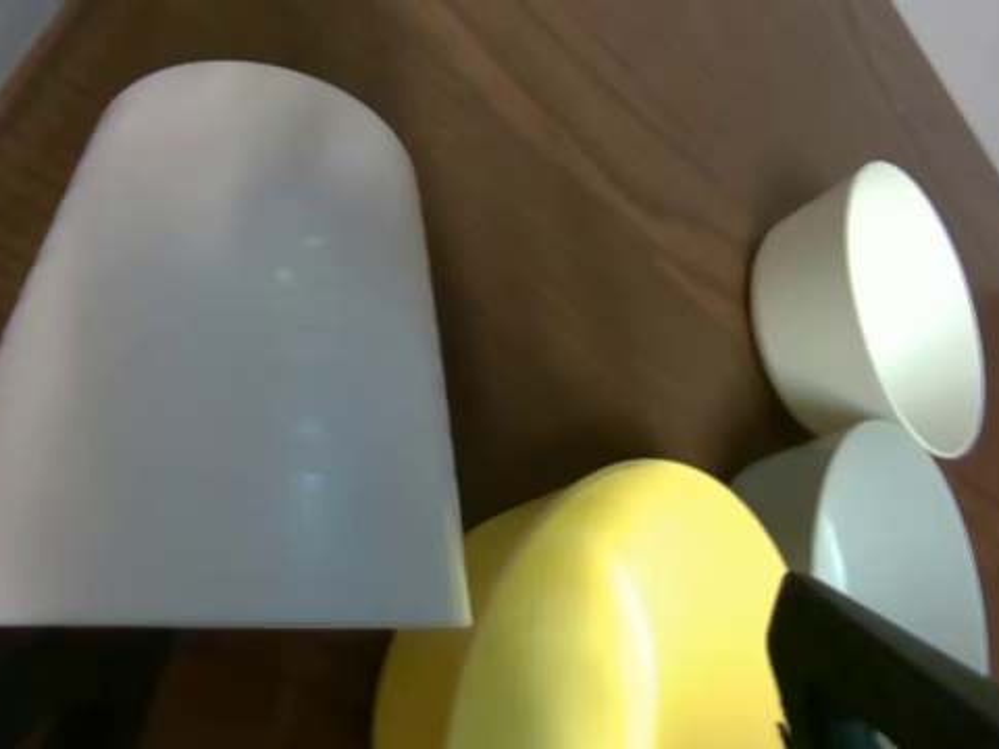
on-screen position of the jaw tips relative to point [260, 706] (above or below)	above
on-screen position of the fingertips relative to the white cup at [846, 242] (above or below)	below
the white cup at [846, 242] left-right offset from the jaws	13.4cm right
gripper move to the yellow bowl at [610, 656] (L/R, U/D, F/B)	4.3cm right, then 8.3cm down, then 7.0cm forward
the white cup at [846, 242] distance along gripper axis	16.0cm
